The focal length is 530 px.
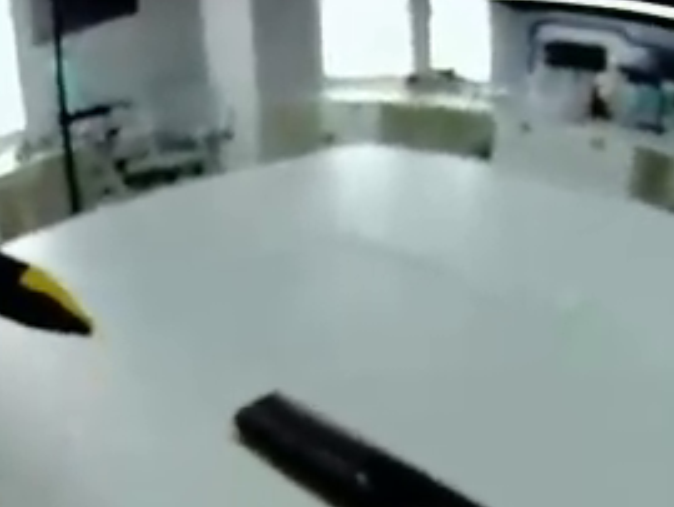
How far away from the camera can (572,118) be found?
2.352 meters

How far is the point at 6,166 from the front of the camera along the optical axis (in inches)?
76.32

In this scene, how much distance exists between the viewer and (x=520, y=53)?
15.453 ft

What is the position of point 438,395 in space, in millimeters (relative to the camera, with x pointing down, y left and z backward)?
(88, -64, -321)

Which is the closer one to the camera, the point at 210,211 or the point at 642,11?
the point at 210,211

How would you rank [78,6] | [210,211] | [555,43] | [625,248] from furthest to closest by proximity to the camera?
[555,43]
[78,6]
[210,211]
[625,248]

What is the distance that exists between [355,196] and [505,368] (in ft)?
1.641

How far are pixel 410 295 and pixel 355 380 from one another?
0.470 feet

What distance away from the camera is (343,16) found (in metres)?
4.068

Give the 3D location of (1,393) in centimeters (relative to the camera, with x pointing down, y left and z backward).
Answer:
(9.0, 25.5, -33.3)

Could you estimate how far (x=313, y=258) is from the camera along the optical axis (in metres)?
0.552

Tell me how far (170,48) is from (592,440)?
373.6cm

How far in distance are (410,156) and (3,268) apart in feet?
3.368

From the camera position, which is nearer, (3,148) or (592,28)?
(3,148)

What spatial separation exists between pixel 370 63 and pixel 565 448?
4.403m

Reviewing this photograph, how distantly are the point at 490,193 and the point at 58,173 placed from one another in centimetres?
175.2

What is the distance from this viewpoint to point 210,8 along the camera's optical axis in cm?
342.8

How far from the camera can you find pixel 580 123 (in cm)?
235.2

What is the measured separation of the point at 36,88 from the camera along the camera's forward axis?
9.086 ft

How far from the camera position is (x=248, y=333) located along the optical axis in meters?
0.403

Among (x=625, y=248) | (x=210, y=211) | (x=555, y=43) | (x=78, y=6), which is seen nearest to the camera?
(x=625, y=248)

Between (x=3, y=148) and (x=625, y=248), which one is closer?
(x=625, y=248)

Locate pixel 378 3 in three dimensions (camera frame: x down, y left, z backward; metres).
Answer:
(-2.214, -0.361, -4.249)
